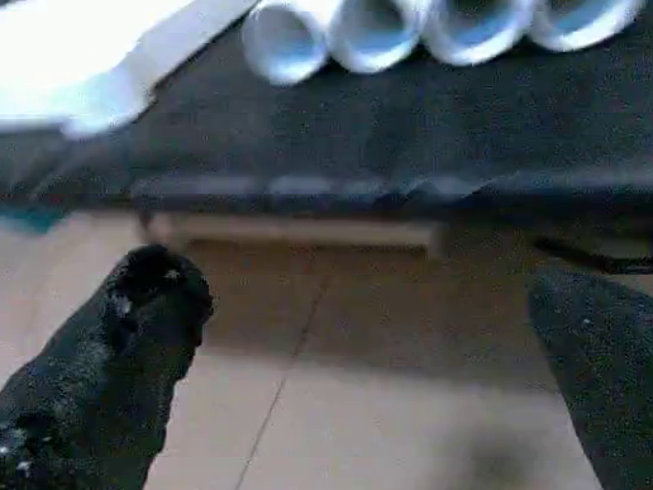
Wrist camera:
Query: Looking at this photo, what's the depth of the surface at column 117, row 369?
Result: About 2.8 in.
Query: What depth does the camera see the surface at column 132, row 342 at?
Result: About 3.0 in.
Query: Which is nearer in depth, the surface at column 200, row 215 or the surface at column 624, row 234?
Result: The surface at column 624, row 234.
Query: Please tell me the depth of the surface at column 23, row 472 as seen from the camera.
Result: About 2.2 in.
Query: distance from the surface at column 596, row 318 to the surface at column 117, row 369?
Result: About 2.9 in.
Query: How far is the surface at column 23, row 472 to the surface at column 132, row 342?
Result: About 0.9 in.
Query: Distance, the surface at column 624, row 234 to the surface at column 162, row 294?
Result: About 9.0 in.
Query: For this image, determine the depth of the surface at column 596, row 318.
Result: About 3.2 in.
